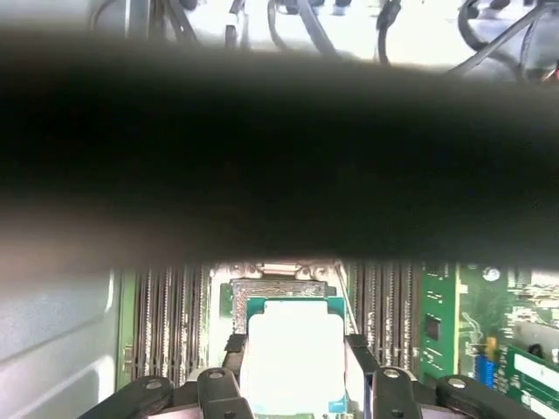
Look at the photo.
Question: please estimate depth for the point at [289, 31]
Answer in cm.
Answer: 21.9

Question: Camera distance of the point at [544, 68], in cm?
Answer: 20.2

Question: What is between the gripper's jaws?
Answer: A square computer chip

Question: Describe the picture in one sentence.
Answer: A gripper holds a computer chip over a circuit board inside a metal case, with a blurry dark band across the view.

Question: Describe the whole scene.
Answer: The view looks into an open computer case with a green circuit board and rows of long slots on both sides of the middle. Black gripper jaws at the bottom hold a chip with a bright, overexposed top. A wide, out-of-focus dark band hides much of the upper half, and cables show along the top edge.

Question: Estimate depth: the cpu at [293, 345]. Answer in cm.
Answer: 21.6

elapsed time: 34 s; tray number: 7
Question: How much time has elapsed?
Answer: 34 seconds have elapsed.

